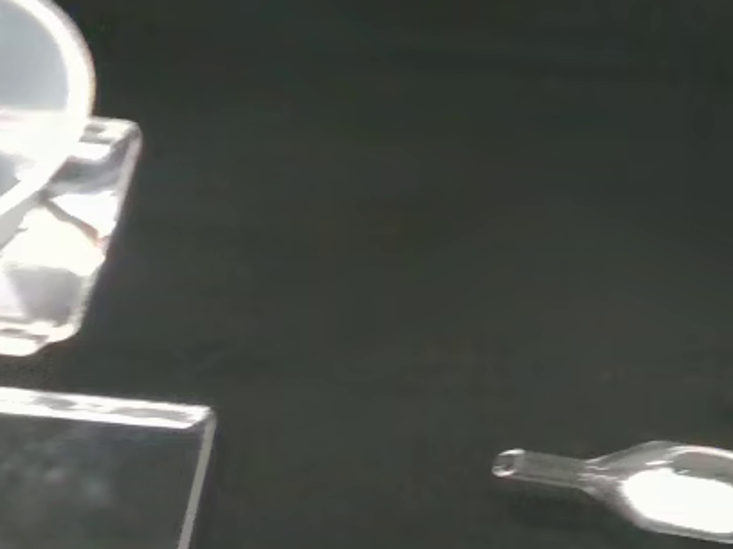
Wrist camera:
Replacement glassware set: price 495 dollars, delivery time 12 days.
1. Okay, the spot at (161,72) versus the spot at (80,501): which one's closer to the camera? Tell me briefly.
Looks like the spot at (80,501).
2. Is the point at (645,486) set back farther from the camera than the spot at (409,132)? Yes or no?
no
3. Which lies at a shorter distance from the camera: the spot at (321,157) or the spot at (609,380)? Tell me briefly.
The spot at (609,380).
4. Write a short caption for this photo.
Clear, shiny transparent objects sit around the edges of a dark, mostly empty surface.
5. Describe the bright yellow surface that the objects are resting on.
The surface isn't bright yellow; it is a very dark grey, almost black.
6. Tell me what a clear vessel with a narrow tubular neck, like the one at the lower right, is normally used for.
A vessel like that is normally used for holding or transferring liquid.
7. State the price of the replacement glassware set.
The replacement glassware set costs 495 dollars.
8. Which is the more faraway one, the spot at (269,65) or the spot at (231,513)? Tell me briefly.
The spot at (269,65) is further.
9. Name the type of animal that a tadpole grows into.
A tadpole grows into a frog or toad.
